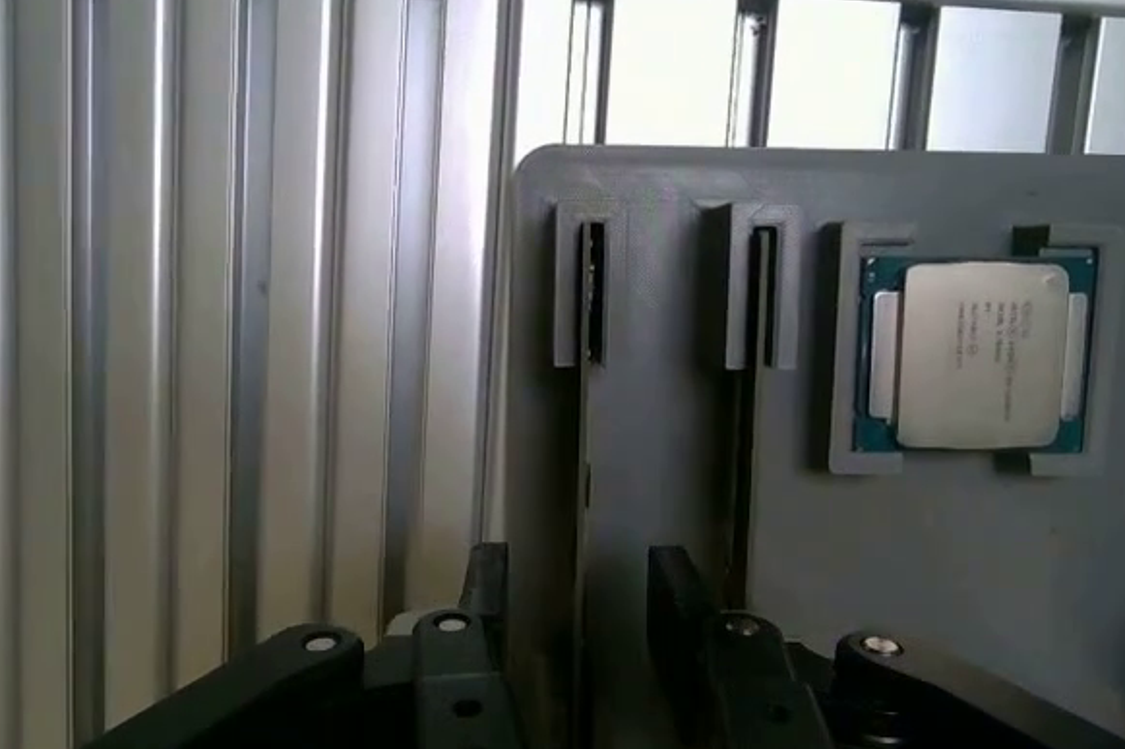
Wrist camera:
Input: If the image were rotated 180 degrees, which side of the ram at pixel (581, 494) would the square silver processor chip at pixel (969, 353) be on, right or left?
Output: Left
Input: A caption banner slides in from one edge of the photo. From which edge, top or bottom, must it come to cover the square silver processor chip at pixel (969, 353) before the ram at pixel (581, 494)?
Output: Top
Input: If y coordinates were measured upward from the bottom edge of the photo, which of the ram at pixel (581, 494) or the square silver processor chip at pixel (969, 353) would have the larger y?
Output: The square silver processor chip
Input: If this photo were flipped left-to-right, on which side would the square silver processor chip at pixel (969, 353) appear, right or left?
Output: Left
